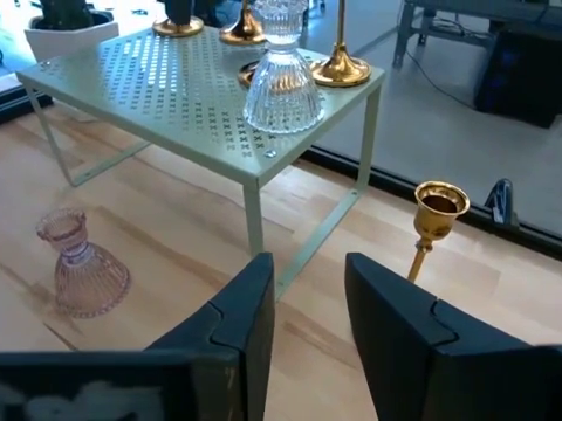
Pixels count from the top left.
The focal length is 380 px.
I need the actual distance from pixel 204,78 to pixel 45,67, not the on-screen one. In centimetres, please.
17.6 cm

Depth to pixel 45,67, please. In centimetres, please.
40.2 cm

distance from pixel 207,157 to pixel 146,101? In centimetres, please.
11.2 cm

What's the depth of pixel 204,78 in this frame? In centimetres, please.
38.6 cm

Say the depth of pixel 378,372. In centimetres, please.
8.2 cm

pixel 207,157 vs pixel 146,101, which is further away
pixel 146,101

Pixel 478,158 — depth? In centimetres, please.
203.4 cm

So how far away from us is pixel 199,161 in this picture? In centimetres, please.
29.2 cm

